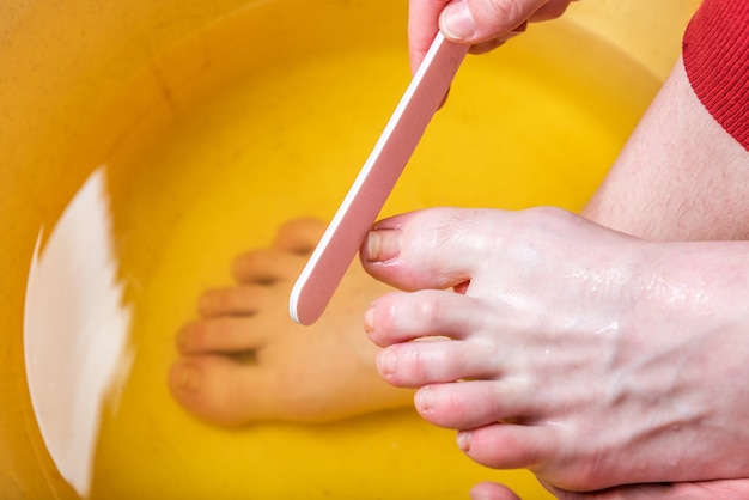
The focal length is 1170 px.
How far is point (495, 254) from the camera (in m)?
0.535
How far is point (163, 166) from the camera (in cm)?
73.7
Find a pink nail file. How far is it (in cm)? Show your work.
Pixel: (376, 182)
Endpoints: (297, 321), (452, 43)
Apparent size = sqrt((452 - 297)**2 + (321 - 43)**2) = 318 px
Actual size ~ 14.0 cm
Distance from the camera = focal length * actual size / apparent size = 1170 * 14.0 / 318 = 51.5 cm
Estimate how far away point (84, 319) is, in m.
0.692
